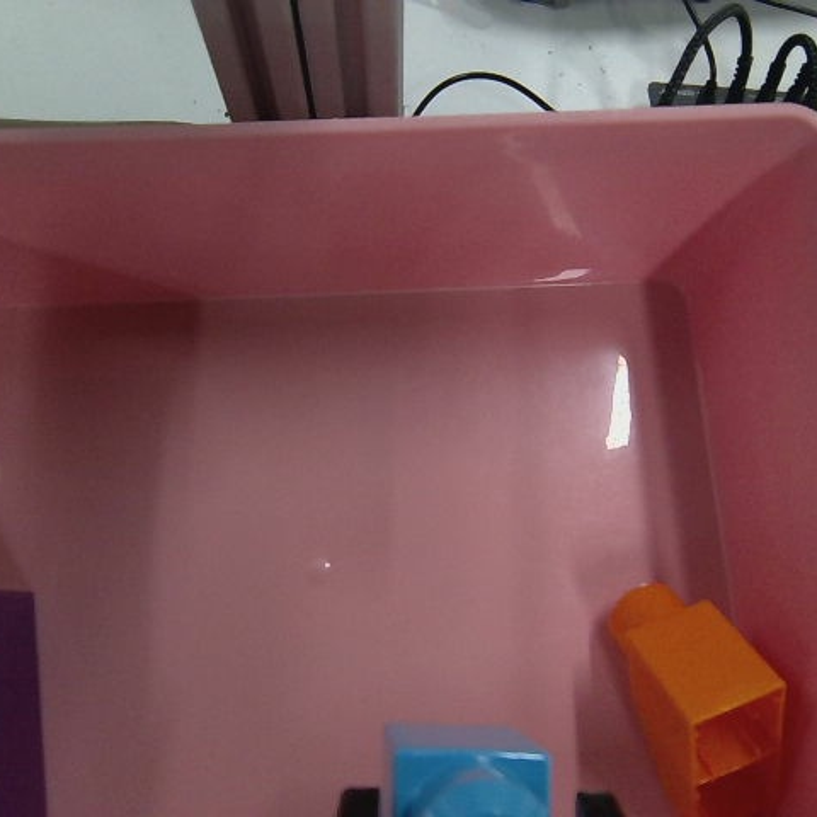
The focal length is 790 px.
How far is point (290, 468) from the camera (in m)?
0.298
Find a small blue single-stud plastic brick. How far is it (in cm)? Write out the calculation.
Pixel: (448, 770)
Edge pixels: (388, 770), (550, 770)
Span in the image = 550 - 388 = 162 px
Physical span: about 3.1 cm
Distance from the camera = focal length * physical span / span in the image = 790 * 3.1 / 162 = 15.1 cm
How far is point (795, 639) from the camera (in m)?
0.250
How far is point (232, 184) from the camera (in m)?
0.249
